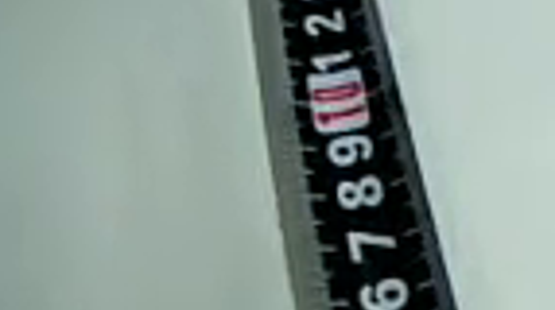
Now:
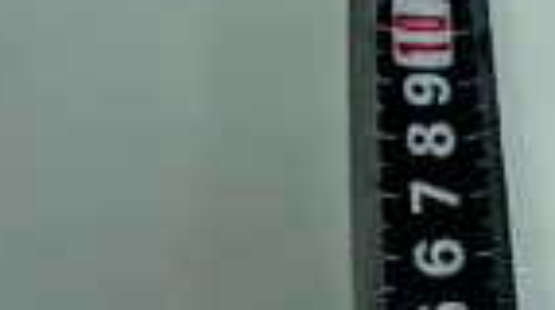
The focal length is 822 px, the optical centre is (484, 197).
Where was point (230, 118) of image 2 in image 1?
[164, 206]
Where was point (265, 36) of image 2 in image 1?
[189, 130]
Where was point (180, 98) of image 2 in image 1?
[115, 194]
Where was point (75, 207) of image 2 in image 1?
[23, 303]
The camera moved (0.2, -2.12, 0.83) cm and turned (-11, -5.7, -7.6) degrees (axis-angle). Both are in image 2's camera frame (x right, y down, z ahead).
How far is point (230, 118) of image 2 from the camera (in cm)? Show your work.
Same point in image 1: (164, 206)
Lens distortion: too large to triangulate
Depth ≈ 15.2 cm
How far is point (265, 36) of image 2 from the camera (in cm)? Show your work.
Same point in image 1: (189, 130)
Lens distortion: too large to triangulate
Depth ≈ 15.6 cm
